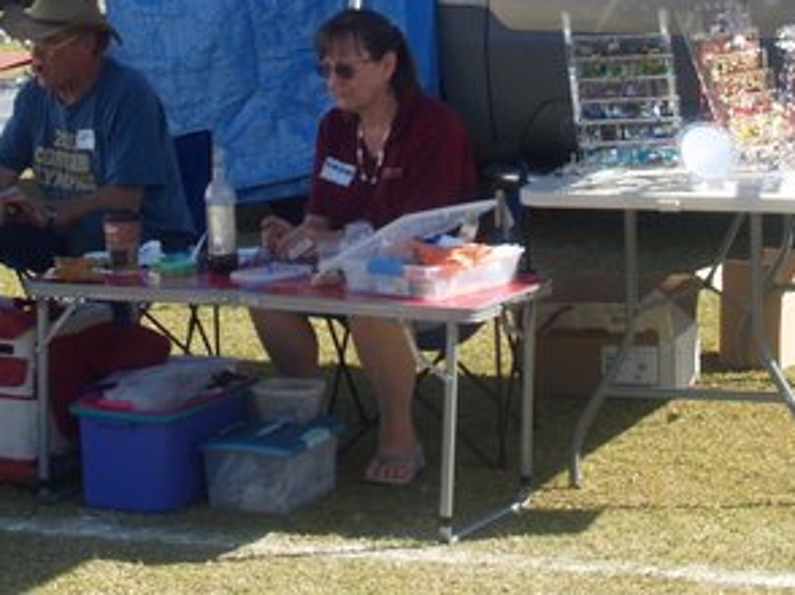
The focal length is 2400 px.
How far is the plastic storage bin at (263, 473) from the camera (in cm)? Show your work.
Edges: (204, 467), (337, 467)
Actual span: about 31.6 cm
Span in pixels = 337 - 204 = 133 px
Depth = focal length * actual span / span in pixels = 2400 * 31.6 / 133 = 570.2 cm
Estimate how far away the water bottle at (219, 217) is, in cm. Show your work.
Edges: (217, 146), (220, 273)
Actual span: about 31.1 cm
Span in pixels = sqrt((220 - 217)^2 + (273 - 146)^2) = 127 px
Depth = focal length * actual span / span in pixels = 2400 * 31.1 / 127 = 587.7 cm
